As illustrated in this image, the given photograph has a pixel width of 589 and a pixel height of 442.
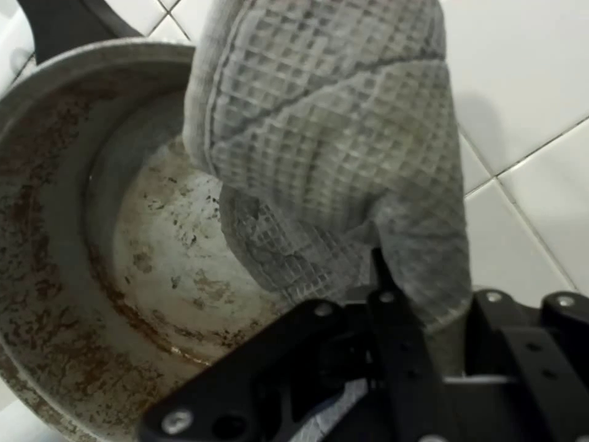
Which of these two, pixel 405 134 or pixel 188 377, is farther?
pixel 188 377

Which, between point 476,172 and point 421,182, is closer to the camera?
point 421,182

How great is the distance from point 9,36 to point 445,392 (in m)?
0.410

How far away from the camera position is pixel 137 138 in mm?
195

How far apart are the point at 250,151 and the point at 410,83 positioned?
4.3 centimetres

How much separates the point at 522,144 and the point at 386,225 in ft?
0.659

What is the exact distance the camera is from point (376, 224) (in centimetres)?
12.0

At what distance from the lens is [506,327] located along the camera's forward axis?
0.335 ft

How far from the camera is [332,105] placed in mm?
108

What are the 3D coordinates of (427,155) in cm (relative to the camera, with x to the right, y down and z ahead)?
(3.3, -1.6, 11.0)

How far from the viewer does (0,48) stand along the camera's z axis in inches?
14.49

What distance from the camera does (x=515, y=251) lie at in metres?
0.292

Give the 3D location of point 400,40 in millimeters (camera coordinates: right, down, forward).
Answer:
(26, -44, 109)

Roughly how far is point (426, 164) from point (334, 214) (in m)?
0.028

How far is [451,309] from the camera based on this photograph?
12.0 cm

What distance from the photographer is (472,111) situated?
27.5 cm

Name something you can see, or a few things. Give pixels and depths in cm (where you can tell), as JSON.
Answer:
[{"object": "round metal pot", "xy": [55, 153]}, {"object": "grey quilted cloth", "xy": [330, 129], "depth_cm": 11.0}]

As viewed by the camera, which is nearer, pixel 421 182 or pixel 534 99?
pixel 421 182
